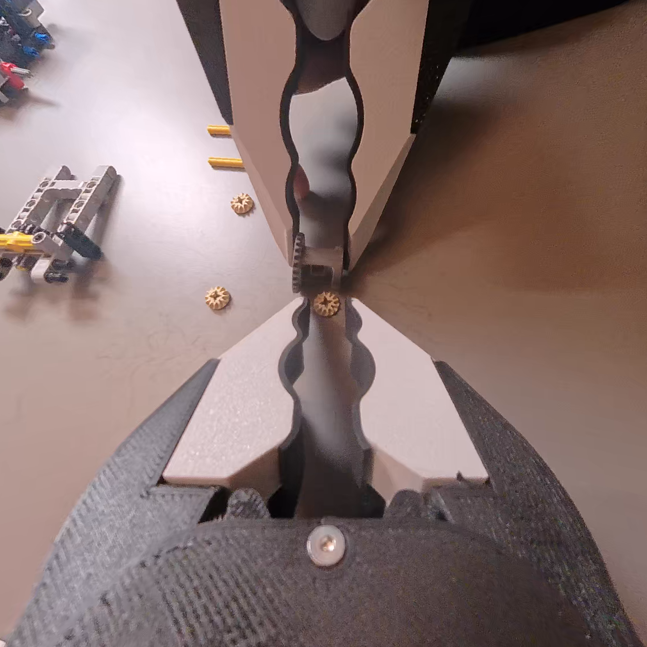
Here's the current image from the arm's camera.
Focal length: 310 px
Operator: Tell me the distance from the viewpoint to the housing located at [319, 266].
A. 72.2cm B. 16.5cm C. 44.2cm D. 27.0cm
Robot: B.
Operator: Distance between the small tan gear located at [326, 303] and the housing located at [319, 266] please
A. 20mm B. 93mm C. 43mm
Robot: A.
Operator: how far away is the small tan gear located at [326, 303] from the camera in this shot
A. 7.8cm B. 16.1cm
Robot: B.
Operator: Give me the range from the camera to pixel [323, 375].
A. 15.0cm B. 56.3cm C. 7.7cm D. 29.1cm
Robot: A.
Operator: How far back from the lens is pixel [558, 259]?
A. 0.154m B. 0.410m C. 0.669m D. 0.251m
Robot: A.
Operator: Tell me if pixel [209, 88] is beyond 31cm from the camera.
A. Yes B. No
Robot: B.
